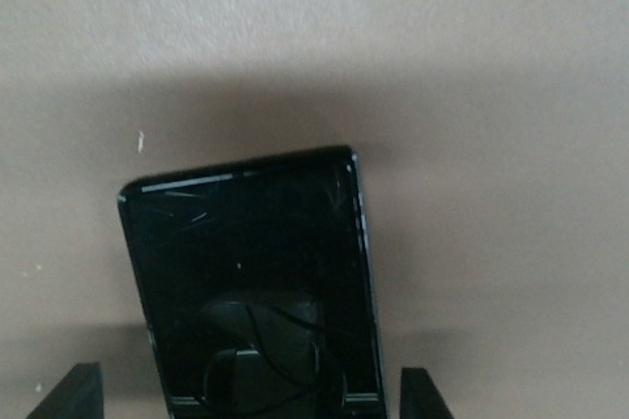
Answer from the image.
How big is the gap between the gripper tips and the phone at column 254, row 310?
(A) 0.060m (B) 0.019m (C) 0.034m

(C)

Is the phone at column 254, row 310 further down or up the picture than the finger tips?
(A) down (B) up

(B)

